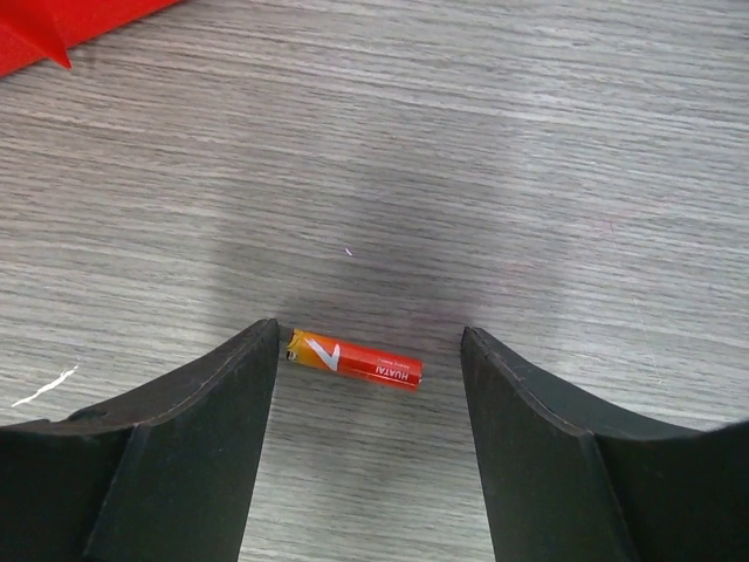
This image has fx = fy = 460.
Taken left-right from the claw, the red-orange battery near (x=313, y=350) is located 0.02m to the left.
